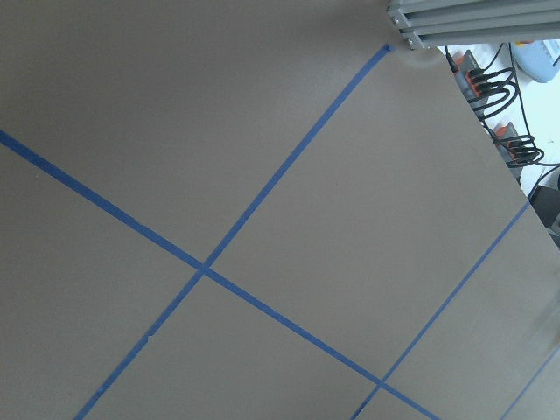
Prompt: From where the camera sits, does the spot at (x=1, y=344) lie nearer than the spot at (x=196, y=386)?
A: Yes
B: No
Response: A

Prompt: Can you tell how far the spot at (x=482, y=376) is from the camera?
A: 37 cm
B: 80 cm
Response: B

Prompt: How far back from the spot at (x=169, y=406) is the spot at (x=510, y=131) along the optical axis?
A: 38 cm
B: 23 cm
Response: B

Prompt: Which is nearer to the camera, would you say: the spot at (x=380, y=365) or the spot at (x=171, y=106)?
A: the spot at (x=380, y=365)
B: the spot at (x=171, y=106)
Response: B

